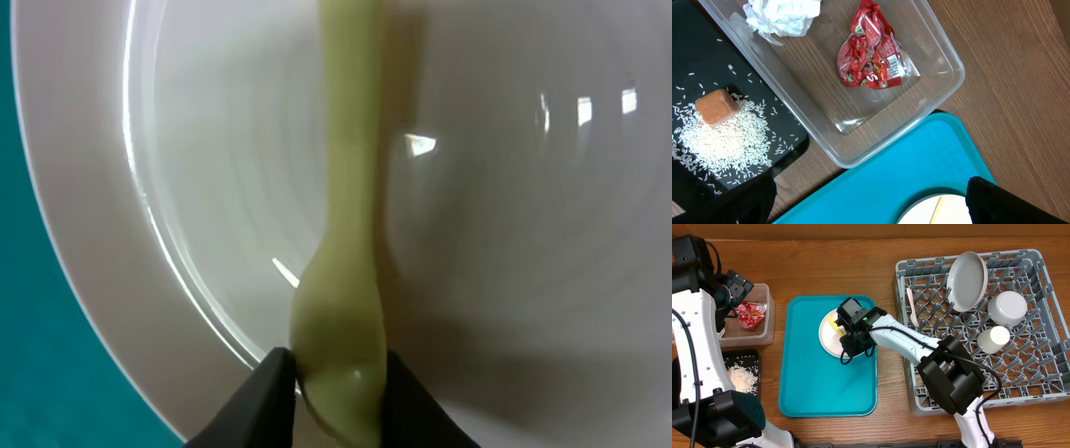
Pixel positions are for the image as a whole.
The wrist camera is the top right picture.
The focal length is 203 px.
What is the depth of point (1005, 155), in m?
0.38
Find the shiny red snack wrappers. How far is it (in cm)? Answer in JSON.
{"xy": [870, 57], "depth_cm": 28.5}
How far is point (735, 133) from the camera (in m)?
0.29
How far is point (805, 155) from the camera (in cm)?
31.5
